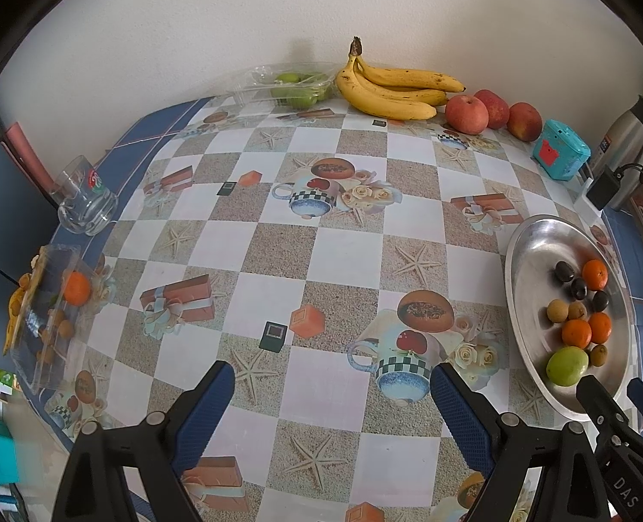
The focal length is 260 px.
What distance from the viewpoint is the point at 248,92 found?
0.386 metres

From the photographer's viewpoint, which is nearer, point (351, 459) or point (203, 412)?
point (203, 412)

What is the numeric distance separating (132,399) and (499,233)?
439mm

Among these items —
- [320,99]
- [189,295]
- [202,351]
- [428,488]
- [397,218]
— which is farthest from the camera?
[320,99]

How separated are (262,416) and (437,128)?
0.448 metres

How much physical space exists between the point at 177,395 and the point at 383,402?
0.602 ft

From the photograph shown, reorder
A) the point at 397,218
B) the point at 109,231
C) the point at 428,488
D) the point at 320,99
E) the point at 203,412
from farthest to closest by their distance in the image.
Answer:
the point at 320,99 > the point at 109,231 > the point at 397,218 > the point at 428,488 > the point at 203,412

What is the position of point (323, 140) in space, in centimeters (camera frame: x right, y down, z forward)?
(0.1, -17.1, 34.5)

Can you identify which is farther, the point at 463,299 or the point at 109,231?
the point at 109,231

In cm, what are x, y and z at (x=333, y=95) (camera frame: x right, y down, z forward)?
(2.0, -31.6, 43.0)

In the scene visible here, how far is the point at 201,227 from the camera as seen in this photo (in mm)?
286

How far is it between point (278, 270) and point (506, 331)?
0.228 meters

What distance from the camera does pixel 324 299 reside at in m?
0.231

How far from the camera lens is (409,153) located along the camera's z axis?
322 mm

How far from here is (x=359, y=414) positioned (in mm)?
178

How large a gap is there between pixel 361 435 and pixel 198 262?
22.9cm

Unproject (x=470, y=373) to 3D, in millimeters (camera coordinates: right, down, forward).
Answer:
(127, 93, 184)

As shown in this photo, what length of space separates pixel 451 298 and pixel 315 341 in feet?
0.428

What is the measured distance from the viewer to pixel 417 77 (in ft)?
1.145

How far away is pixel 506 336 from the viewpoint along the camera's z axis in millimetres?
196

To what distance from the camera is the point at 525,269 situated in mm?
226

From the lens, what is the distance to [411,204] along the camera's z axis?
27.9 centimetres

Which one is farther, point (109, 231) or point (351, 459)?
point (109, 231)
